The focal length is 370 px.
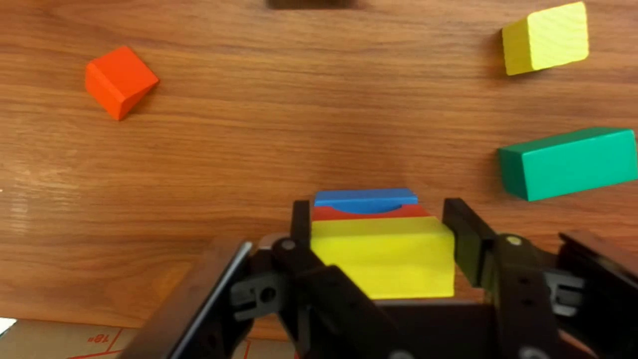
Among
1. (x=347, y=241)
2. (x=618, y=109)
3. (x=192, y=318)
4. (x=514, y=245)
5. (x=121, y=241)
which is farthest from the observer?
(x=121, y=241)

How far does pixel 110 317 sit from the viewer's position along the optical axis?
0.269 metres

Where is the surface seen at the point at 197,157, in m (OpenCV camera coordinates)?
(-0.081, -0.016, 0.242)

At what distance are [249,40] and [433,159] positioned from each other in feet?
0.451

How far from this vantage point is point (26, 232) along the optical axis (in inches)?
10.20

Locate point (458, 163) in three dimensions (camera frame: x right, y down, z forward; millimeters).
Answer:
(89, -11, 233)

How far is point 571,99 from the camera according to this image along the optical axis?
0.729 feet

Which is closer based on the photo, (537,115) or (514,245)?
(514,245)

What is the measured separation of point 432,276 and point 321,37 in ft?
0.502

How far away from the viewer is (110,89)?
0.214 meters

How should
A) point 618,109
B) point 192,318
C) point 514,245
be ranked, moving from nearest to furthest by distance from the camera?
point 192,318, point 514,245, point 618,109

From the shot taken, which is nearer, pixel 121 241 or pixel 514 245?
pixel 514 245

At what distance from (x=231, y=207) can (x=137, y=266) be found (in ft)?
0.270

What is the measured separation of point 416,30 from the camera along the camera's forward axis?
0.219 m

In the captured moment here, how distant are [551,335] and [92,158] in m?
0.267

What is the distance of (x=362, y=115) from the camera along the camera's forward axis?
0.231m

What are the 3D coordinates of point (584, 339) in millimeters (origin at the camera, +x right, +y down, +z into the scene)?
(80, 48, 111)

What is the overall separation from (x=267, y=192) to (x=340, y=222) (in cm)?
8.8

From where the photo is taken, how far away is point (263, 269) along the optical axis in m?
0.116

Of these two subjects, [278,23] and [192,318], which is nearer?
[192,318]

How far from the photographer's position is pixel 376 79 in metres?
0.226

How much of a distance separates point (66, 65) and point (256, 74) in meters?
0.123

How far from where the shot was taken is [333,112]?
0.232 metres
